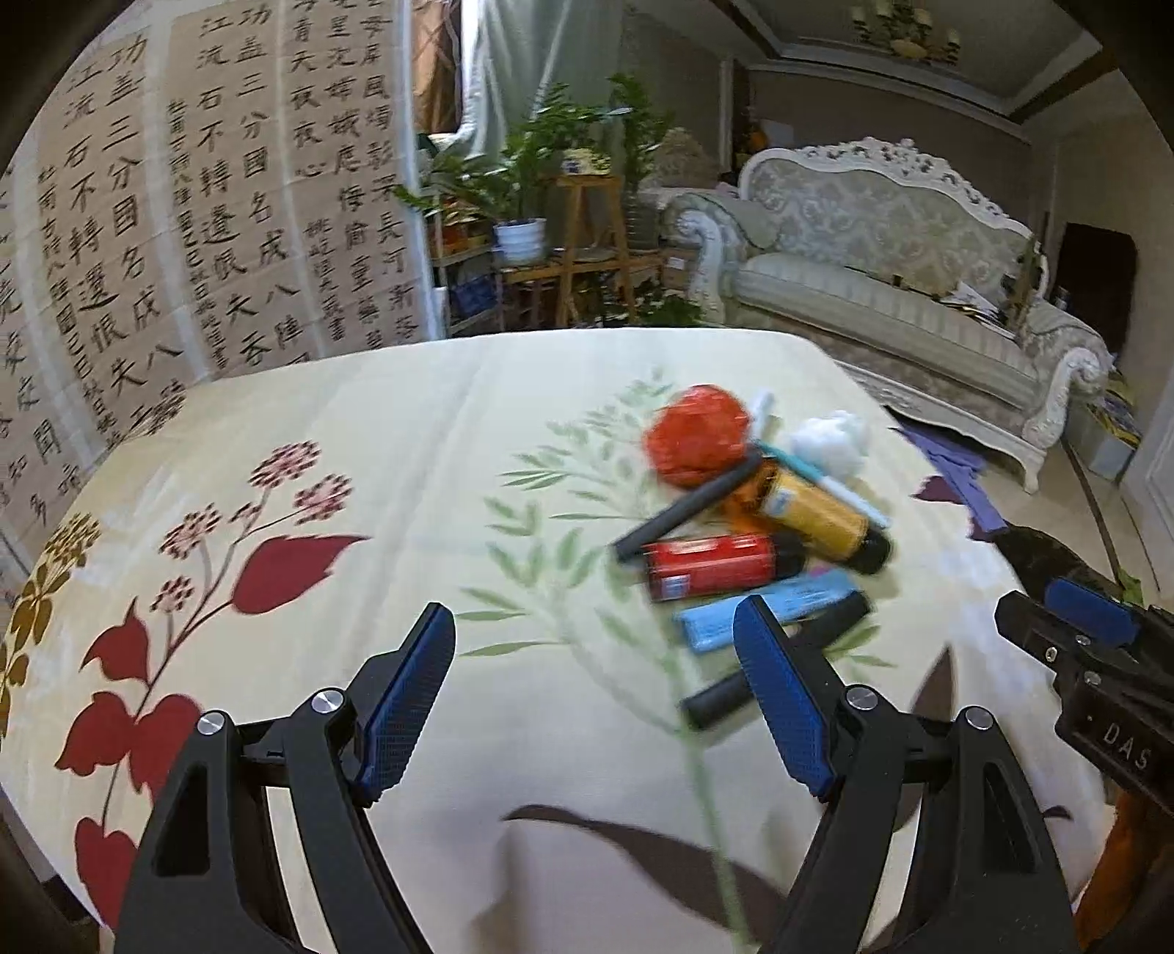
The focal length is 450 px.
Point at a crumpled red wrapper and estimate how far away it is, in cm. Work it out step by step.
Position in the image: (698, 437)
Edges: (673, 401), (723, 473)
Size in pixels = √((723 - 673)² + (473 - 401)²) = 88 px
Actual size ≈ 4.3 cm
Distance = focal length · actual size / size in pixels = 450 · 4.3 / 88 = 22.0 cm
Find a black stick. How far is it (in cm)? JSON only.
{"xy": [720, 701], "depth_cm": 13.9}
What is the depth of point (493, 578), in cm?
19.1
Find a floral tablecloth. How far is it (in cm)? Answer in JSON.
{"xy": [353, 470], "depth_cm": 25.2}
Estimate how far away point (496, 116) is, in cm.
104.7
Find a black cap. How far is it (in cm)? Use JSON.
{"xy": [872, 552], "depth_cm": 17.7}
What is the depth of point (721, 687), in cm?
14.3
